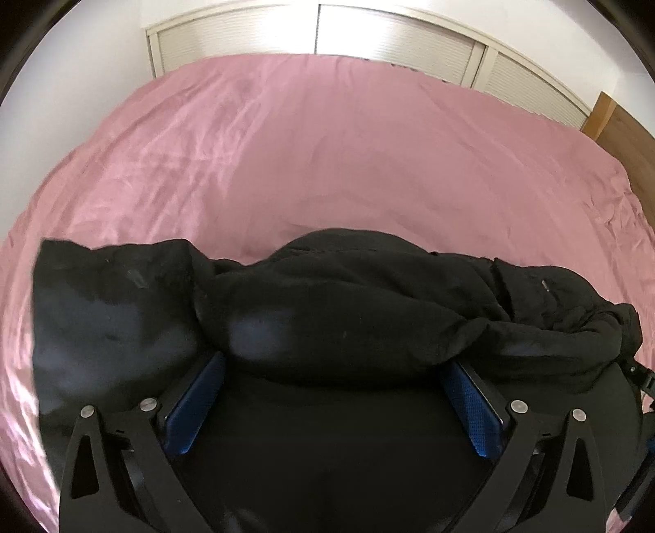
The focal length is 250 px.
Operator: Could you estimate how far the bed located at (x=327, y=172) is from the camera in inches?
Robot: 11.8 in
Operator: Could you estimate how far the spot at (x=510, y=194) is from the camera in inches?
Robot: 13.8 in
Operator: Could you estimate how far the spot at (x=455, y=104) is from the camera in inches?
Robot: 19.3 in
